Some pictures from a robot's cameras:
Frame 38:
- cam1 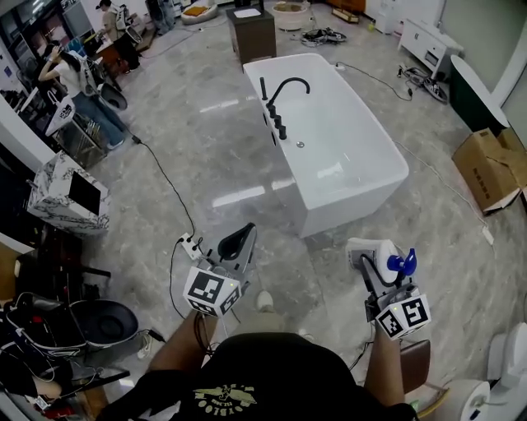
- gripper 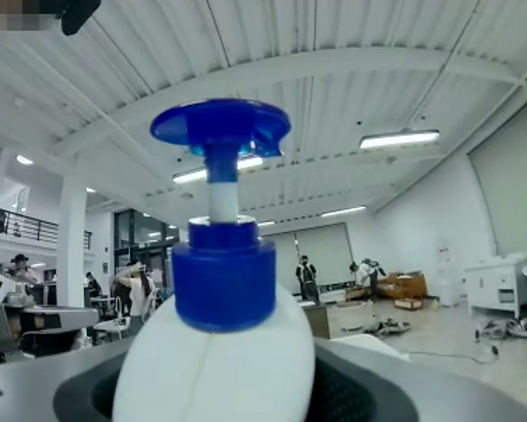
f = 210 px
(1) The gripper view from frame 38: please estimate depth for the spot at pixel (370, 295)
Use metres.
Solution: 5.51 m
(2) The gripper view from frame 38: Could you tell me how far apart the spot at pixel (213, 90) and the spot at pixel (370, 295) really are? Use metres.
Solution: 6.20 m
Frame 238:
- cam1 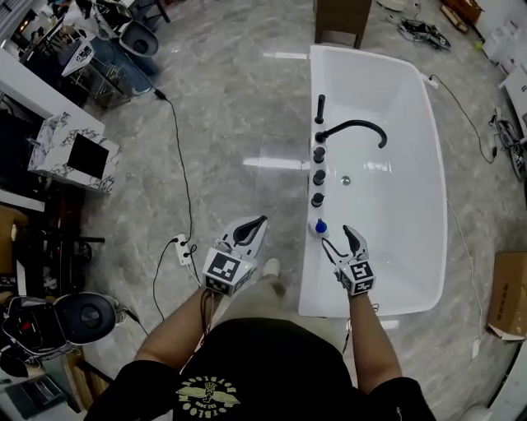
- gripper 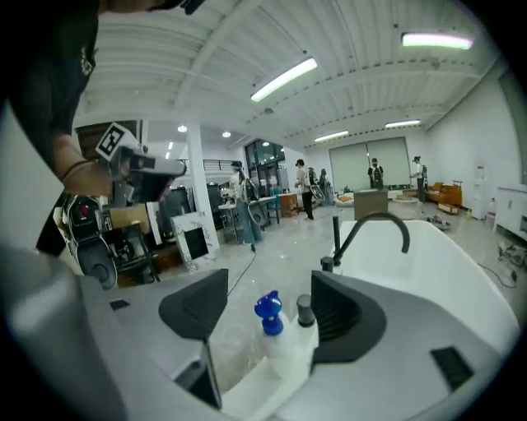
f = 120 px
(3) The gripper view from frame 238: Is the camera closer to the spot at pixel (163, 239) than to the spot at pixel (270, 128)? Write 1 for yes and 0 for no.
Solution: 1
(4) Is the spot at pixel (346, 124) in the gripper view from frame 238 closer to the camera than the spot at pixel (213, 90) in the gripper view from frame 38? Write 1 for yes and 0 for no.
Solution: 0
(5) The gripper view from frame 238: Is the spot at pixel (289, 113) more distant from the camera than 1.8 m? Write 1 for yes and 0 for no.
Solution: 1
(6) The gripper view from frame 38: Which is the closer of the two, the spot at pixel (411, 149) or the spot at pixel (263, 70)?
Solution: The spot at pixel (263, 70)
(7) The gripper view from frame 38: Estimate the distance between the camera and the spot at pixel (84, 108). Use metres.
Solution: 1.53 m
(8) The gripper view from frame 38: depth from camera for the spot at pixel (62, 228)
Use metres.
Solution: 1.76 m
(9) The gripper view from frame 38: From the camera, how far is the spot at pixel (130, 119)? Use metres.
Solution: 1.66 m
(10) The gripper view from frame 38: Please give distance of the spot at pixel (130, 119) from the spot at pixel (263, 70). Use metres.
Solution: 1.25 m
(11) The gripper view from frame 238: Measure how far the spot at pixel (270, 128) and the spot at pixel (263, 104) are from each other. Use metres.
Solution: 1.25 m
